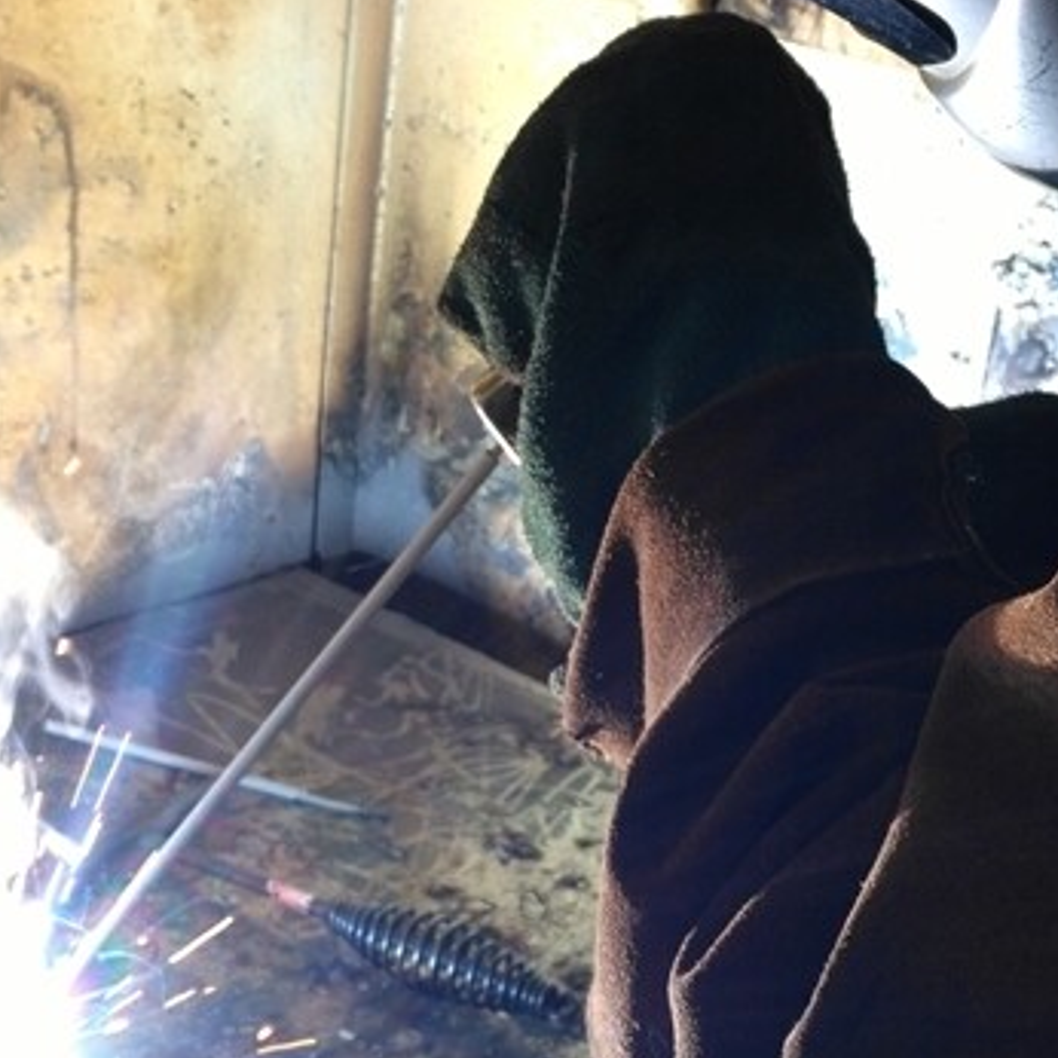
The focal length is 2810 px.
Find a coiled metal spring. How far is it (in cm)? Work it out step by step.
Location: (444, 958)
Edges: (310, 903), (573, 1007)
Apparent size = sqrt((573 - 310)^2 + (1007 - 903)^2) = 283 px
Actual size: about 11.4 cm
Depth = focal length * actual size / apparent size = 2810 * 11.4 / 283 = 113.2 cm
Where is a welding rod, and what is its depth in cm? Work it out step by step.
Location: (292, 704)
Edges: (71, 973), (499, 441)
Apparent size = sqrt((499 - 71)^2 + (973 - 441)^2) = 683 px
Actual size: about 26.0 cm
Depth = focal length * actual size / apparent size = 2810 * 26.0 / 683 = 107.0 cm
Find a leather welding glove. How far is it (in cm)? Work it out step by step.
Location: (655, 261)
Edges: (527, 536), (765, 35)
Apparent size = sqrt((765 - 527)^2 + (536 - 35)^2) = 555 px
Actual size: about 15.7 cm
Depth = focal length * actual size / apparent size = 2810 * 15.7 / 555 = 79.5 cm
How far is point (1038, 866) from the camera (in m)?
0.57
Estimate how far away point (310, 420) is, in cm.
154.7
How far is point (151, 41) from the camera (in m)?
1.35
